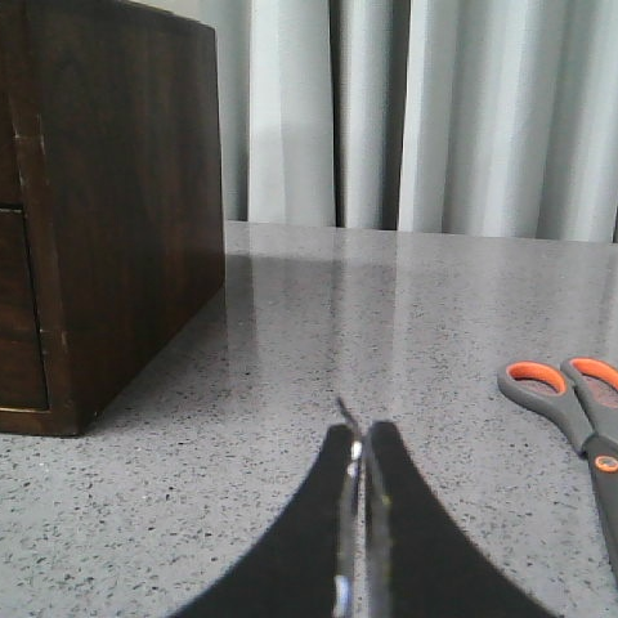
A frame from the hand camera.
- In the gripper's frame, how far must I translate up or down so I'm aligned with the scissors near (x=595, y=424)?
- Move the gripper 10.6 cm down.
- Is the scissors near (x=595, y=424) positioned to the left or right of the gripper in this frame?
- Right, as far as I can tell.
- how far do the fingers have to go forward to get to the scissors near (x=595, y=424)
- About 18.3 cm along the axis.
